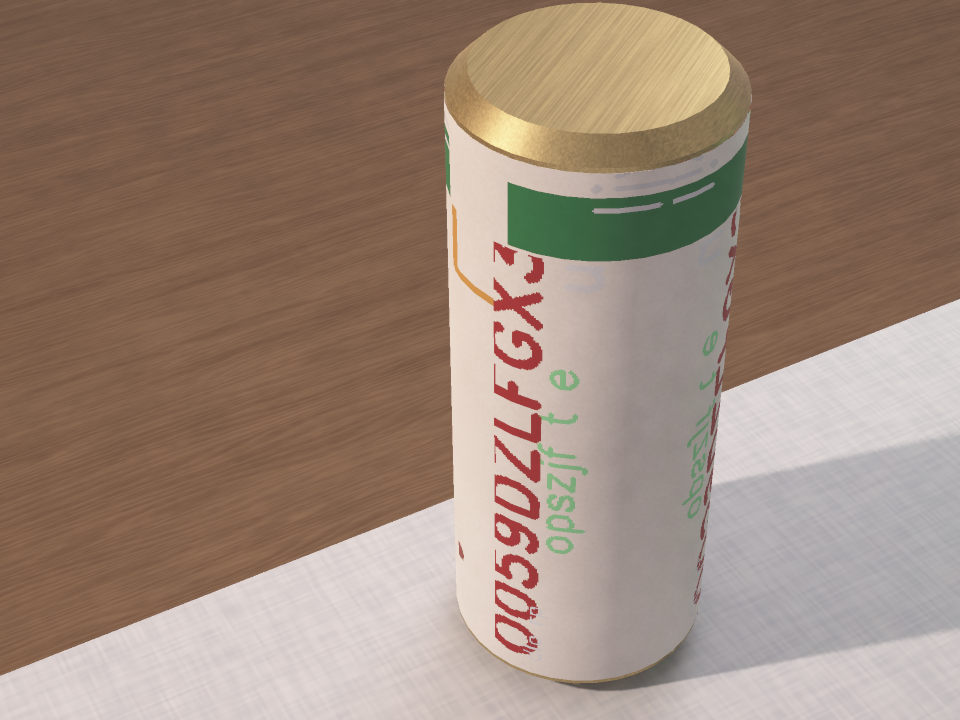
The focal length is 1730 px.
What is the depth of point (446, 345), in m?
1.91
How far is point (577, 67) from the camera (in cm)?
29.5
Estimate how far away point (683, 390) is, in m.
0.31
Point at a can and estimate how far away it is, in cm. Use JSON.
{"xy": [588, 328], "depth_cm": 29.8}
